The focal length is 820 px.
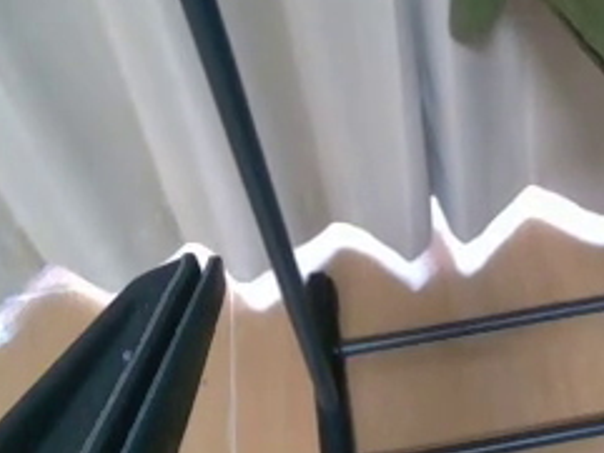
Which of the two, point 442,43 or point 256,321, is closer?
point 442,43

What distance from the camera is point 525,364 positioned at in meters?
0.956

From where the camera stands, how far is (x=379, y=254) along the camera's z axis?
1107 millimetres

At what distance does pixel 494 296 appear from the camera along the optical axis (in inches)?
40.80

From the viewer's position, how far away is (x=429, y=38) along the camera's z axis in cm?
82.7

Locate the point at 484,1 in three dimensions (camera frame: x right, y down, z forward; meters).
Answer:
(0.171, -0.209, 0.770)

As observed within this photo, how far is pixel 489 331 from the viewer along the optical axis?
0.997m

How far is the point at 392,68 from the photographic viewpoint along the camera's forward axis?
2.765 feet

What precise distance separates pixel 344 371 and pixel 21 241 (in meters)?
0.456

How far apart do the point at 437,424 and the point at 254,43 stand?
46.3cm

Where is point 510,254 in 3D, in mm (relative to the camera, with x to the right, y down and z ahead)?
(279, 36, 1077)

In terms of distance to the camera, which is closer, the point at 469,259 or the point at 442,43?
the point at 442,43

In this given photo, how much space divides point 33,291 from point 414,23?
66.7cm

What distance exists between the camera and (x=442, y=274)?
1.084 m

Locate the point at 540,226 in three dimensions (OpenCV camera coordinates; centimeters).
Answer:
(32.4, -0.2, 109.1)

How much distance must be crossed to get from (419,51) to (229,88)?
30.6 centimetres

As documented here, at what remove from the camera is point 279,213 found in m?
0.708

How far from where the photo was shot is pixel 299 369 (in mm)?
1026

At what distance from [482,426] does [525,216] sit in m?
0.316
